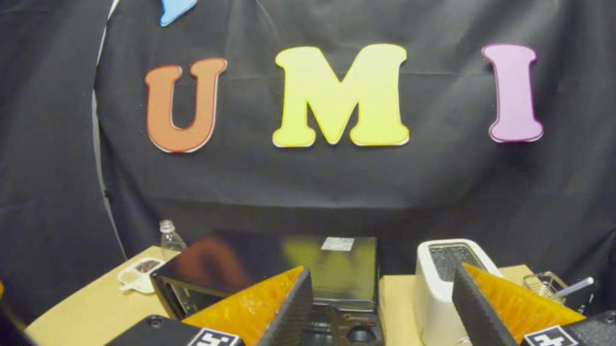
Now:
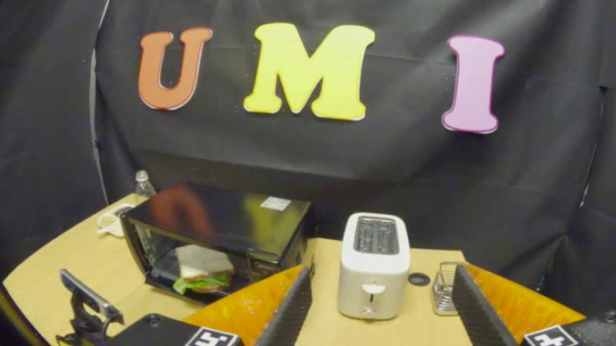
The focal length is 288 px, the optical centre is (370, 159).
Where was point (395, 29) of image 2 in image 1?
[425, 45]
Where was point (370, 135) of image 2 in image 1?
[416, 159]
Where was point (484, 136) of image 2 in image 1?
[531, 144]
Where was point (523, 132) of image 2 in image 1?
[564, 135]
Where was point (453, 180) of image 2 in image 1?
[508, 194]
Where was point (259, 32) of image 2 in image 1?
[280, 59]
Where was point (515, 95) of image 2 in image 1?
[551, 99]
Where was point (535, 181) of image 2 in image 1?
[582, 183]
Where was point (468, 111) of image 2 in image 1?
[513, 121]
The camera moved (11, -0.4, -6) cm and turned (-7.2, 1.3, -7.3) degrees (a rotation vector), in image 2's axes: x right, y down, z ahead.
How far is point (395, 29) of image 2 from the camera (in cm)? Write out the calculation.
Same point in image 1: (425, 45)
Lens distortion: too large to triangulate
Depth ≈ 71.1 cm
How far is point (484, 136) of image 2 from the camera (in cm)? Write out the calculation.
Same point in image 1: (531, 144)
Lens distortion: too large to triangulate
Depth ≈ 75.9 cm
